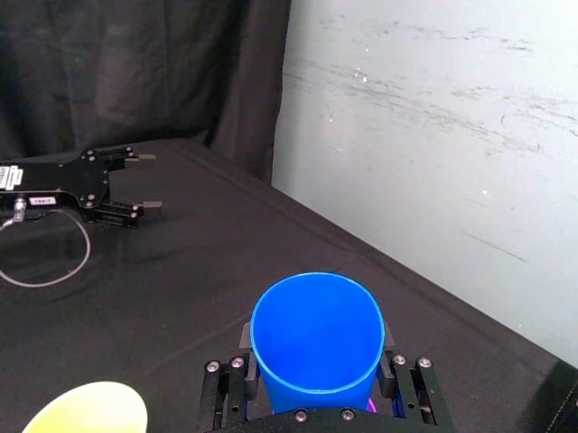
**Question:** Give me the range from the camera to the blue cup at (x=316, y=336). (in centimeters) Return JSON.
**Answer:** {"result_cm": 18.6}

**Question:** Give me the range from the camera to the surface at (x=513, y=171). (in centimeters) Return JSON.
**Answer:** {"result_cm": 58.4}

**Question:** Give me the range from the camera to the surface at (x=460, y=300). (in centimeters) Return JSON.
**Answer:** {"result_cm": 43.2}

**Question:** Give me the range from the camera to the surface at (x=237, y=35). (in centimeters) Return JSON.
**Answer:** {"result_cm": 79.3}

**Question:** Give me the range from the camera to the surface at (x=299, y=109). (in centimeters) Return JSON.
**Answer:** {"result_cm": 95.1}

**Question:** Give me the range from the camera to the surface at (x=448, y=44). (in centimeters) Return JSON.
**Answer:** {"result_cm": 61.3}

